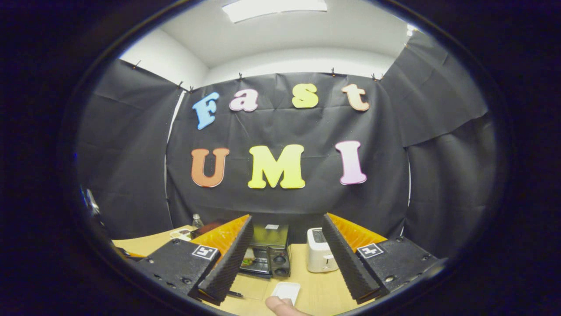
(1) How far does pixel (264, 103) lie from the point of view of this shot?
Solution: 40.3 in.
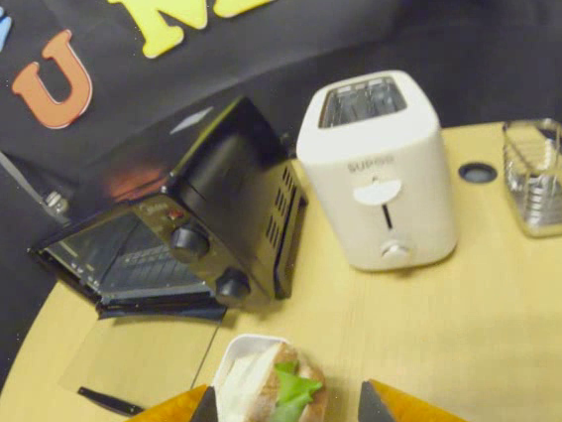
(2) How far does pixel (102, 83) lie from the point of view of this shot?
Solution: 25.9 in.
